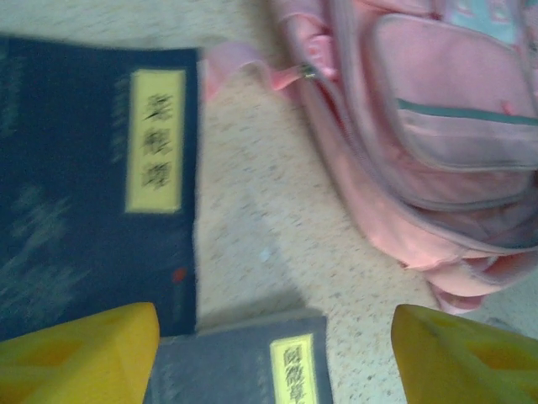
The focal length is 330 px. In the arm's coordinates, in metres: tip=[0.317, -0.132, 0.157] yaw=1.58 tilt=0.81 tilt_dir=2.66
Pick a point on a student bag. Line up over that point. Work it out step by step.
Student bag: at (437, 151)
Going straight down, the gripper lands at: (185, 296)
Offset right in the image ≈ 0.184 m
Offset up in the image ≈ 0.110 m
Image right, in the arm's axes = (cos(yaw), sin(yaw)) = (cos(1.58), sin(1.58)) = (-0.009, 1.000)
Image up, in the arm's axes = (-sin(yaw), cos(yaw)) = (-1.000, -0.009)
Move = offset right · image right + offset up · image up = 0.184 · (-0.009, 1.000) + 0.110 · (-1.000, -0.009) = (-0.112, 0.183) m
Goal = tip + move = (0.317, -0.132) + (-0.112, 0.183) = (0.205, 0.051) m
Length of the move = √((-0.112)² + 0.183²) = 0.215 m
Lined up before the move (within 0.02 m)? 0.215 ≥ 0.02, so no
